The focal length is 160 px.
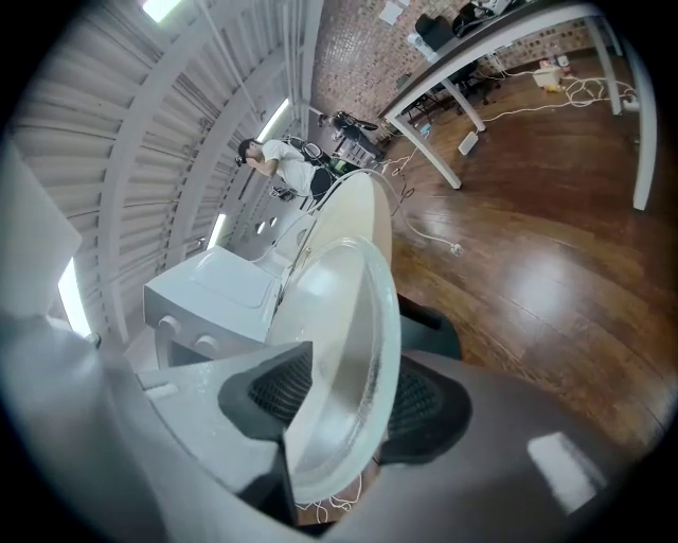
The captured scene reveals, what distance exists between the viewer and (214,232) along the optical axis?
2757 mm

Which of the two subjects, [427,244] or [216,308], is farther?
[427,244]

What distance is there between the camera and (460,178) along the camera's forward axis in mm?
925

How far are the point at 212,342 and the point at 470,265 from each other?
38.36 inches

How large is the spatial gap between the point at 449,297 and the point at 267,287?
31.67 inches

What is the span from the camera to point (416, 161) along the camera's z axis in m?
1.576

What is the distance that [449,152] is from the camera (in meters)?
1.122

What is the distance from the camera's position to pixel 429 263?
3.034ft

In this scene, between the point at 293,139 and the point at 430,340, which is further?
the point at 293,139

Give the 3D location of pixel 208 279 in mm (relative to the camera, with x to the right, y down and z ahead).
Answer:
(-279, 25, 270)

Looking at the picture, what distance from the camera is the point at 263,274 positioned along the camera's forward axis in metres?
0.430

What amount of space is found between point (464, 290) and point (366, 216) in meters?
0.765

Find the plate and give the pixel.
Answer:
(344, 317)

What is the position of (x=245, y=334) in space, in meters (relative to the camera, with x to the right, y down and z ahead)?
(-0.160, 0.108, 0.223)

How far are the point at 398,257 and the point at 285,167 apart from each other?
1.201 meters

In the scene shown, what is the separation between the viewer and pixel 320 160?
1205mm

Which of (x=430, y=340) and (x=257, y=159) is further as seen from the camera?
(x=257, y=159)

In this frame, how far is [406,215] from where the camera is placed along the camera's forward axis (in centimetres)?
134.8
